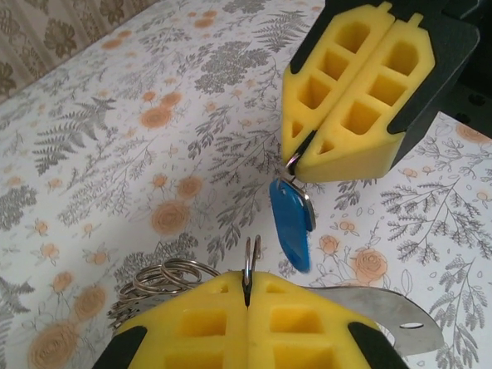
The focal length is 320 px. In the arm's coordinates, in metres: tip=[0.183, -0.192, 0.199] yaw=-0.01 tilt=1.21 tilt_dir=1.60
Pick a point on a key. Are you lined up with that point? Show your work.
Key: at (292, 223)
Spot straight below the gripper: below the picture
Error right in the picture ≈ 0.017 m
Error up in the picture ≈ 0.032 m
Picture right, in the arm's axes = (cos(yaw), sin(yaw)) = (cos(-0.01), sin(-0.01)) = (1.000, -0.010)
Picture up, in the arm's axes = (-sin(yaw), cos(yaw)) = (0.010, 1.000)
Move = error right · picture right + error up · picture up = 0.017 · (1.000, -0.010) + 0.032 · (0.010, 1.000) = (0.017, 0.032) m
New position = tip + move = (0.183, -0.192) + (0.017, 0.032) = (0.200, -0.160) m
Distance to move = √(0.017² + 0.032²) = 0.036 m
Lined up (within 0.02 m)? 0.036 ≥ 0.02, so no
